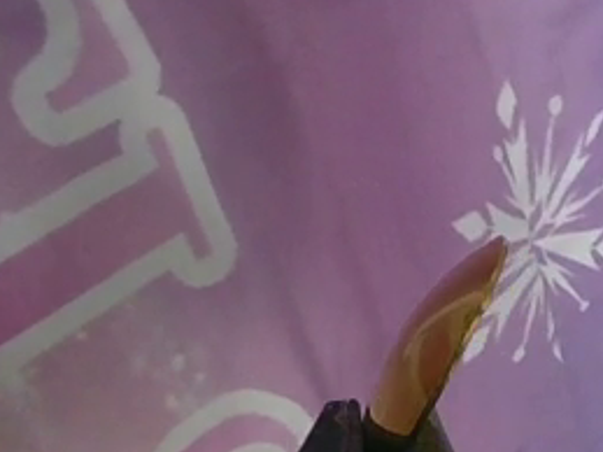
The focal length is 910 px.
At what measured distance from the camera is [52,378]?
156 mm

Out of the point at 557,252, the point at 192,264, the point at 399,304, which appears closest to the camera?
the point at 192,264

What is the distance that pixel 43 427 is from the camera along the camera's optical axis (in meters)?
0.156

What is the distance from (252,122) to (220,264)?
0.027m

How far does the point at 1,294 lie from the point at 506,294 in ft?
0.406

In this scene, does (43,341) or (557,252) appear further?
(557,252)

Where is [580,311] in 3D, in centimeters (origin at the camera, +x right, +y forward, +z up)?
(7.7, 24.5, -2.3)

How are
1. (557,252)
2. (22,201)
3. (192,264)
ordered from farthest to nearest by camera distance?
(557,252)
(192,264)
(22,201)

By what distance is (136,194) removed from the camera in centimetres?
15.8

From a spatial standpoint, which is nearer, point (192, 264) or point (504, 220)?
point (192, 264)

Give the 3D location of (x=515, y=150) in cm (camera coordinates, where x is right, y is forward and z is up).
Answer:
(5.1, 21.4, 1.8)

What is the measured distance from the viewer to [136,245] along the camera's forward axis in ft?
0.525

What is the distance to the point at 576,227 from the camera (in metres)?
0.235

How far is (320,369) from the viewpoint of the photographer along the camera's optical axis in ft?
0.627

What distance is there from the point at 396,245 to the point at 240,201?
0.041m

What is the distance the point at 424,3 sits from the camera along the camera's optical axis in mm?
188

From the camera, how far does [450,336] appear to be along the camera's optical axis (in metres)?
0.112

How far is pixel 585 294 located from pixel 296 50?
117 mm

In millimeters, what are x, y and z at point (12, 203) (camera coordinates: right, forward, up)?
(-45, 146, 3)

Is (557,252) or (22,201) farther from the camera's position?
(557,252)

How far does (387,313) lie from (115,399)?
6.4cm

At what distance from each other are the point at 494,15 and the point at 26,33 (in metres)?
0.103

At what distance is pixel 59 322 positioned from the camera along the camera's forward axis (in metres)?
0.155
